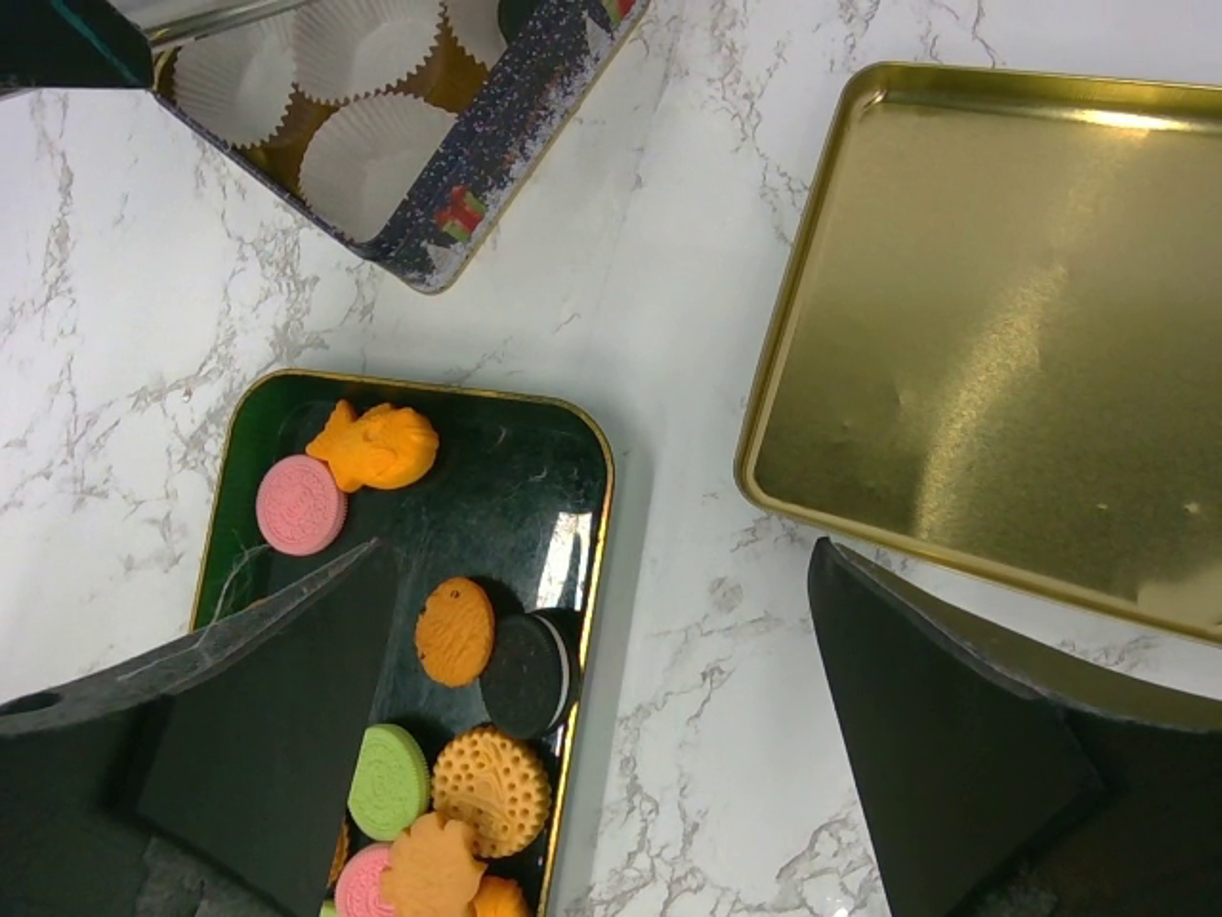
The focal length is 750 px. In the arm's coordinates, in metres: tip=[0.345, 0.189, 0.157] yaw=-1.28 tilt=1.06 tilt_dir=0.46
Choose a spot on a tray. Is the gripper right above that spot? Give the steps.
Tray: at (990, 377)
Where the gripper would land: (712, 574)
Offset right in the image ≈ 0.101 m
Offset up in the image ≈ 0.067 m
Image right, in the arm's axes = (cos(yaw), sin(yaw)) = (cos(-1.28), sin(-1.28)) = (0.287, -0.958)
Image up, in the arm's axes = (-sin(yaw), cos(yaw)) = (0.958, 0.287)
Move = offset right × image right + offset up × image up = 0.101 × (0.287, -0.958) + 0.067 × (0.958, 0.287) = (0.093, -0.078) m
Goal = tip + move = (0.345, 0.189) + (0.093, -0.078) = (0.438, 0.111) m
Distance to move = √(0.093² + (-0.078)²) = 0.121 m
Lined up (within 0.02 m)? 0.121 ≥ 0.02, so no
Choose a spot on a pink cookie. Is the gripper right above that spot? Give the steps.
Pink cookie: at (298, 505)
Where the gripper would land: (712, 574)
Offset right in the image ≈ -0.180 m
Offset up in the image ≈ 0.032 m
Image right, in the arm's axes = (cos(yaw), sin(yaw)) = (cos(-1.28), sin(-1.28)) = (0.287, -0.958)
Image up, in the arm's axes = (-sin(yaw), cos(yaw)) = (0.958, 0.287)
Move = offset right × image right + offset up × image up = -0.180 × (0.287, -0.958) + 0.032 × (0.958, 0.287) = (-0.021, 0.182) m
Goal = tip + move = (0.345, 0.189) + (-0.021, 0.182) = (0.324, 0.371) m
Distance to move = √((-0.021)² + 0.182²) = 0.183 m
Lined up (within 0.02 m)? 0.183 ≥ 0.02, so no
